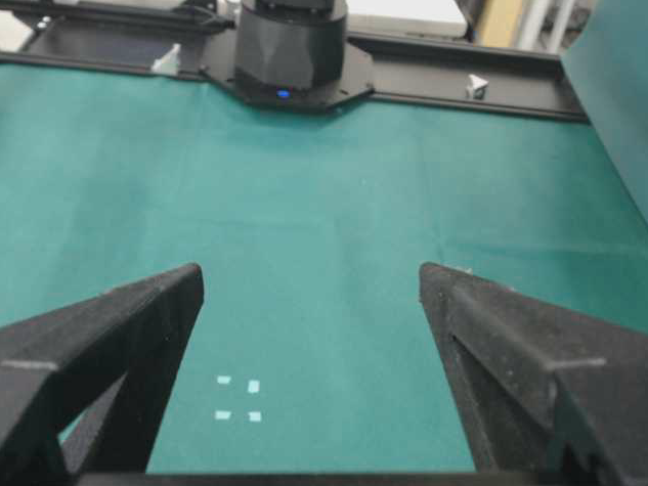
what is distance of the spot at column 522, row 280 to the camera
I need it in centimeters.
55.6 cm
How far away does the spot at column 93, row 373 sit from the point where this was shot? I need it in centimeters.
9.8 cm
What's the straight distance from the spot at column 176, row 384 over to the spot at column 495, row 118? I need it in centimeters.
48.2 cm
